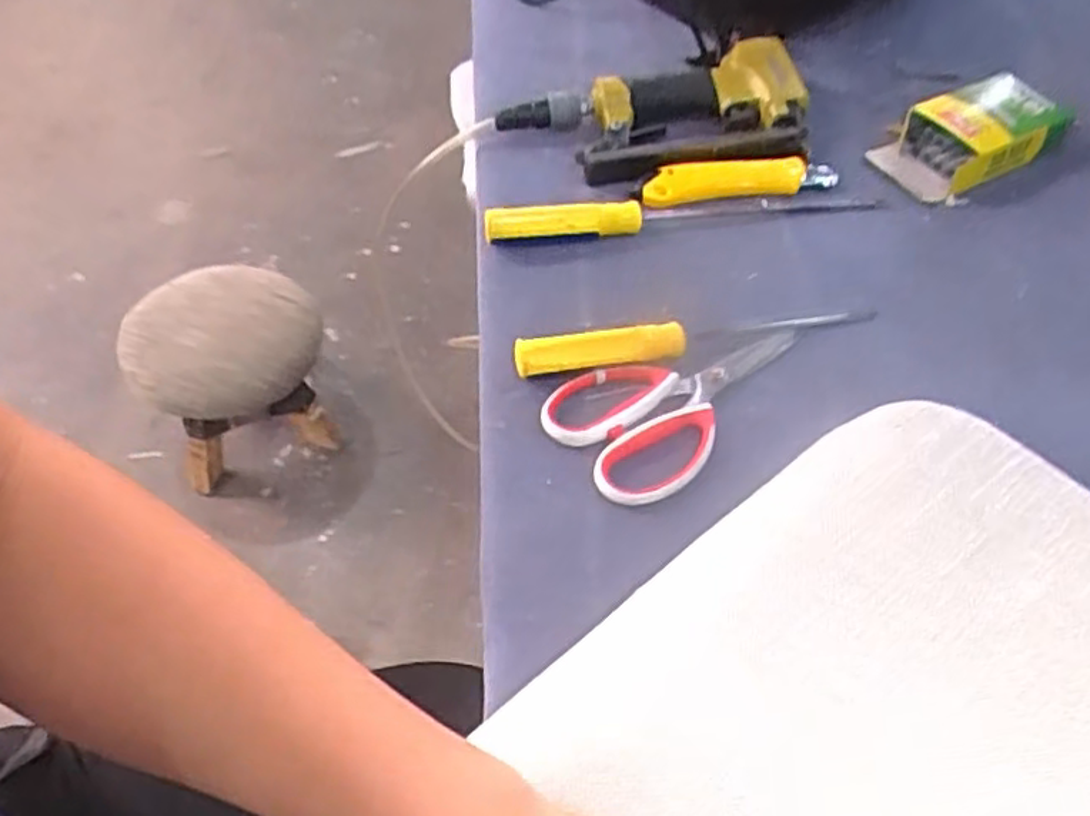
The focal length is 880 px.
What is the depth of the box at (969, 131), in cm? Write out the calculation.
Edge pixels: (889, 177), (1046, 96)
Physical size parallel to the image plane ≈ 14.2 cm
Size in pixels = sqrt((1046 - 889)^2 + (177 - 96)^2) = 177 px
Depth = focal length * physical size / size in pixels = 880 * 14.2 / 177 = 70.6 cm
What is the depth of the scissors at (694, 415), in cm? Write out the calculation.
Edge pixels: (547, 397), (791, 346)
Physical size parallel to the image plane ≈ 16.1 cm
Size in pixels = sqrt((791 - 547)^2 + (397 - 346)^2) = 249 px
Depth = focal length * physical size / size in pixels = 880 * 16.1 / 249 = 56.9 cm
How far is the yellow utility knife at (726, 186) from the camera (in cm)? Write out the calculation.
Edge pixels: (640, 190), (831, 170)
Physical size parallel to the image plane ≈ 14.9 cm
Size in pixels = sqrt((831 - 640)^2 + (190 - 170)^2) = 192 px
Depth = focal length * physical size / size in pixels = 880 * 14.9 / 192 = 68.3 cm
